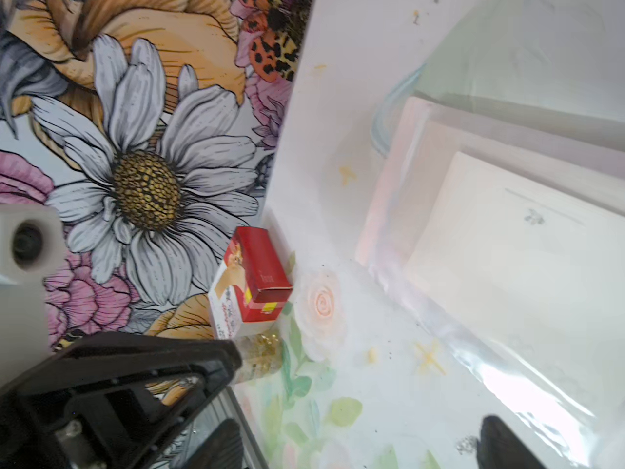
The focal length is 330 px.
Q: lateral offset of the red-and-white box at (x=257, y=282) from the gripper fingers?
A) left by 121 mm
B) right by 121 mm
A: A
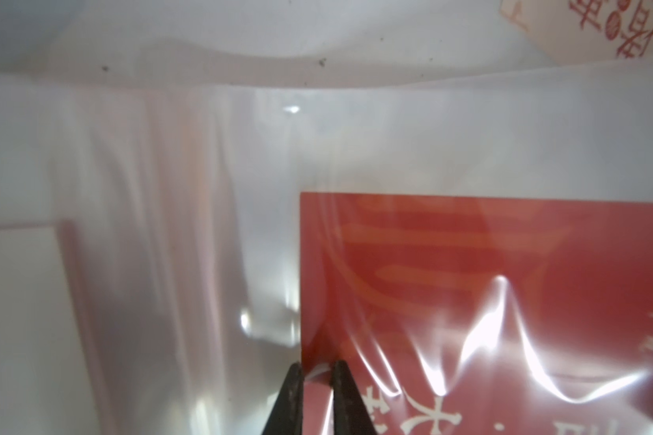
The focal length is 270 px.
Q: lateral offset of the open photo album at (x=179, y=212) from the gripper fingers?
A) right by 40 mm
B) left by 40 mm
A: B
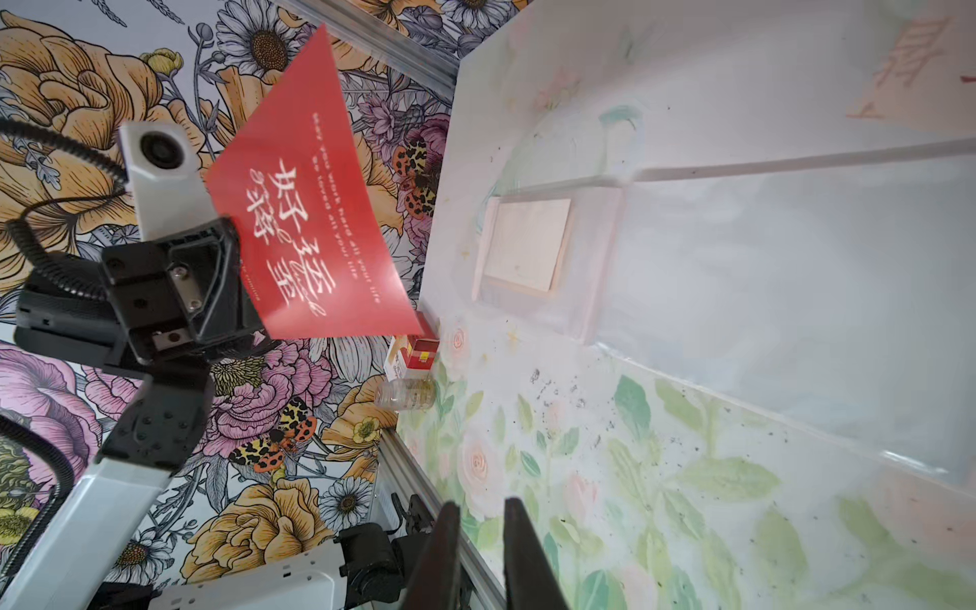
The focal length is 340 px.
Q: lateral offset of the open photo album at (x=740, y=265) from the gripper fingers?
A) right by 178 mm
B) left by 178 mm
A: A
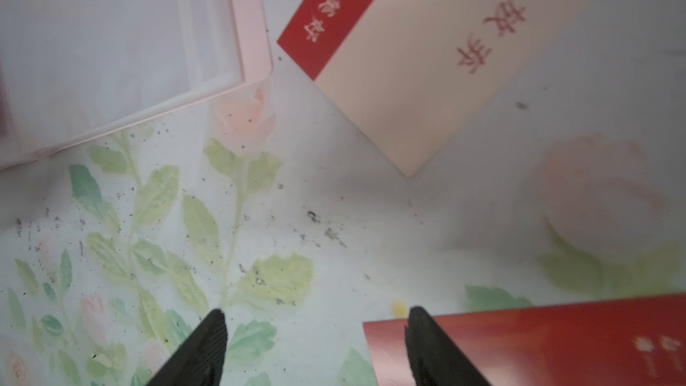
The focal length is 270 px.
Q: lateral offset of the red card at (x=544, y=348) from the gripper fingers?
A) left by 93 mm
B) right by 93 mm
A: B
